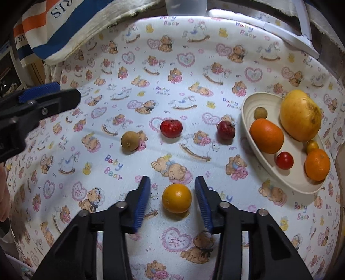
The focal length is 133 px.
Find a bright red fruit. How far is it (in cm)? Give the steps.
Position in the image: (171, 128)
Edges: (160, 128), (182, 128)
Span in pixels = 182 - 160 = 22 px
True span ≈ 2.8 cm
Distance = focal length × true span / span in pixels = 133 × 2.8 / 22 = 16.9 cm
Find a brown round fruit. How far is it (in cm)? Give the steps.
Position in the image: (129, 140)
Edges: (130, 131), (130, 152)
Span in pixels = 152 - 131 = 21 px
True span ≈ 2.6 cm
Distance = focal length × true span / span in pixels = 133 × 2.6 / 21 = 16.5 cm
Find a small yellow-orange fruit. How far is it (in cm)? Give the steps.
Position in the image: (177, 197)
Edges: (161, 197), (192, 199)
Span in pixels = √((192 - 161)² + (199 - 197)²) = 31 px
True span ≈ 2.7 cm
Distance = focal length × true span / span in pixels = 133 × 2.7 / 31 = 11.6 cm
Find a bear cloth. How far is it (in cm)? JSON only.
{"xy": [194, 71], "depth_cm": 22.8}
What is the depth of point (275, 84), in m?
0.18
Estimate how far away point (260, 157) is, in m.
0.12
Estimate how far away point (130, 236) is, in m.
0.11
